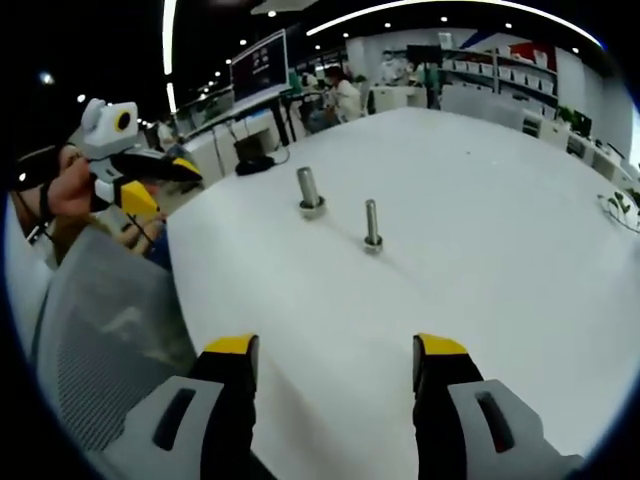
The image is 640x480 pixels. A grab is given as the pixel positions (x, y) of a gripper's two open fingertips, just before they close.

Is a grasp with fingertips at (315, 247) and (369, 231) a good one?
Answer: No

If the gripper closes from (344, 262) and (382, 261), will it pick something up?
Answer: No

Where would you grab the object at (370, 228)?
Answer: [[353, 229], [390, 226]]

